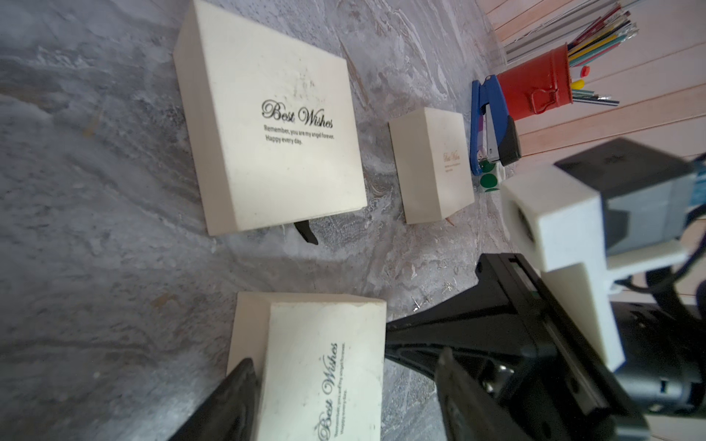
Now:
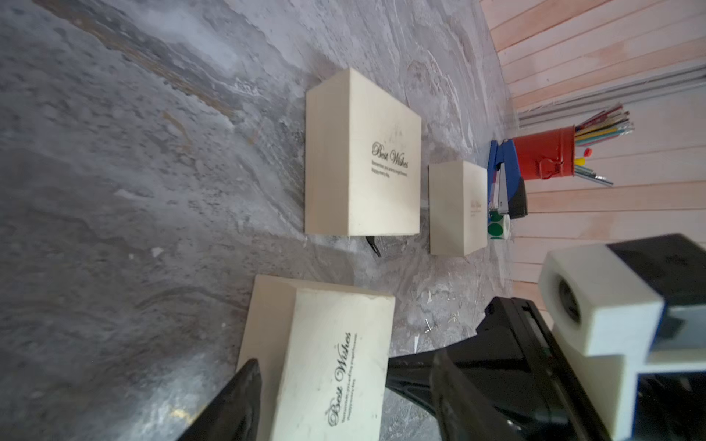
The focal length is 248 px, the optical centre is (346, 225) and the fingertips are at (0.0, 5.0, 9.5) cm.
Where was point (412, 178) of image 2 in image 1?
[342, 139]
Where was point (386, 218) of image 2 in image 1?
[305, 197]
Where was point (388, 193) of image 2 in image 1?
[303, 164]
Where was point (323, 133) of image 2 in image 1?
[194, 102]
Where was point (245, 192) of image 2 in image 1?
[94, 201]
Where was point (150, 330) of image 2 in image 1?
out of view
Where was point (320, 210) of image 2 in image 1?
[213, 204]
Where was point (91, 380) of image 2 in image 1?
out of view
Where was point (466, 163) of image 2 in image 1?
[430, 110]
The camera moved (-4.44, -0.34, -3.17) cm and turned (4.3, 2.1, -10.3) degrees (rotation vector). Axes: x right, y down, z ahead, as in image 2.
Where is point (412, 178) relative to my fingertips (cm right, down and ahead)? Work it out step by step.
In image 1: (342, 139)
Lens distortion: small
Corrected for the turn = (342, 139) rotated by (-4.3, -2.1, 10.3) degrees = (347, 159)
Disparity in x = 347 - 412 = -65 px
Pixels from centre = 347 - 346 = 1 px
Depth = (focal length * move right - pixels from centre * move ahead) / disparity = (248 * (-4.44) - 1 * (-3.17)) / (-65) = (-1101.12 - (-3.17)) / (-65) = -1097.95 / (-65) = 16.9 cm
Right of the camera ≈ 4.5 cm
Down from the camera ≈ -3.0 cm
From the fingertips = (right, down, depth) - fingertips = (4.5, -3.0, 16.9) - (0.0, 5.0, 9.5) = (4.5, -8.0, 7.4) cm
Between the fingers? no
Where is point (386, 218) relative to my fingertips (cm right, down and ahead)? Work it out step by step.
In image 1: (305, 197)
Lens distortion: small
Corrected for the turn = (305, 197) rotated by (-4.3, -2.1, 10.3) degrees = (300, 208)
Disparity in x = 300 - 386 = -86 px
Pixels from centre = 300 - 346 = -46 px
Depth = (focal length * move right - pixels from centre * move ahead) / disparity = (248 * (-4.44) - (-46) * (-3.17)) / (-86) = (-1101.12 - 145.82) / (-86) = -1246.94 / (-86) = 14.5 cm
Right of the camera = (x - centre x) * depth / focal length = (386 - 346) * 14.5 / 248 = 2.3 cm
Down from the camera = (y - centre y) * depth / focal length = (218 - 225) * 14.5 / 248 = -0.4 cm
From the fingertips = (right, down, depth) - fingertips = (2.3, -0.4, 14.5) - (0.0, 5.0, 9.5) = (2.3, -5.4, 5.0) cm
Between the fingers? no
